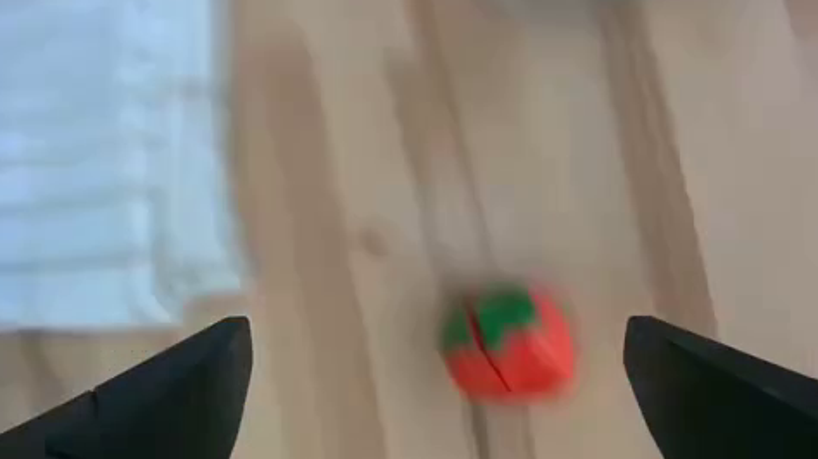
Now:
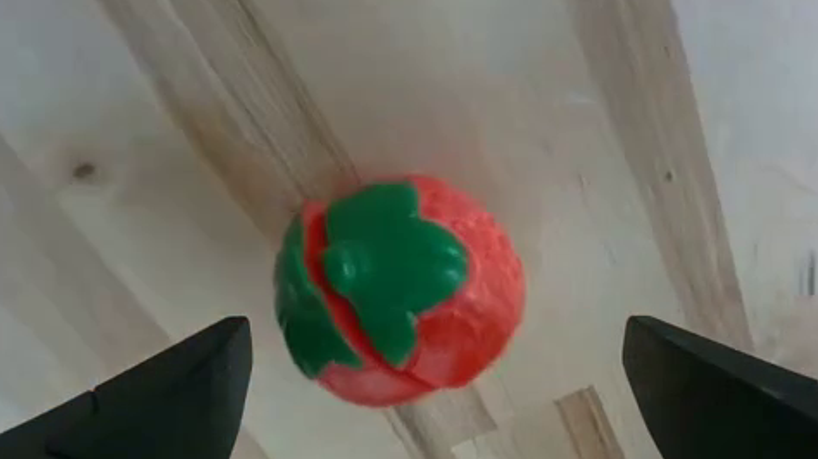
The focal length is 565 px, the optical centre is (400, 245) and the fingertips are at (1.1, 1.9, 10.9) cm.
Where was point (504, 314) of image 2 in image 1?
[556, 358]
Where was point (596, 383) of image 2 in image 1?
out of view
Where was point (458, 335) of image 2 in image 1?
[529, 361]
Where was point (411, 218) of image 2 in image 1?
[520, 295]
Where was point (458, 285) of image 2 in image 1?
[535, 333]
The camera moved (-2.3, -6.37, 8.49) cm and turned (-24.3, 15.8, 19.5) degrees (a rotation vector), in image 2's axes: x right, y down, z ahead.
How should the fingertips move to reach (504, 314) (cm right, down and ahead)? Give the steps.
Match in image 1: (556, 358)
Lens distortion: small
Without the rotation = (556, 358) rotated by (24.3, -15.8, -19.5) degrees = (386, 86)
Shift in y = 86 − 314 = -228 px
Pixels from centre = 86 − 245 = -159 px
Depth = (focal length × move down − pixels from centre × move ahead) ÷ shift = (565 × (-6.37) − (-159) × 8.49) ÷ (-228) = (-3599.05 − (-1349.91)) ÷ (-228) = -2249.14 ÷ (-228) = 9.9 cm
Right of the camera = (x − centre x) × depth ÷ focal length = (504 − 400) × 9.9 ÷ 565 = 1.8 cm
Down from the camera = (y − centre y) × depth ÷ focal length = (314 − 245) × 9.9 ÷ 565 = 1.2 cm
From the fingertips = (right, down, depth) − fingertips = (1.8, 1.2, 9.9) − (1.1, 1.9, 10.9) = (0.7, -0.7, -1.0) cm
Between the fingers? yes
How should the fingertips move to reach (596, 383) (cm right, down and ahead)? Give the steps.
Match in image 1: out of view, so can't triangulate
Depth ≈ 15.1 cm
Right of the camera = (x − centre x) × depth ÷ focal length = (596 − 400) × 15.1 ÷ 565 = 5.2 cm
Down from the camera = (y − centre y) × depth ÷ focal length = (383 − 245) × 15.1 ÷ 565 = 3.7 cm
From the fingertips = (right, down, depth) − fingertips = (5.2, 3.7, 15.1) − (1.1, 1.9, 10.9) = (4.1, 1.8, 4.2) cm
Between the fingers? no
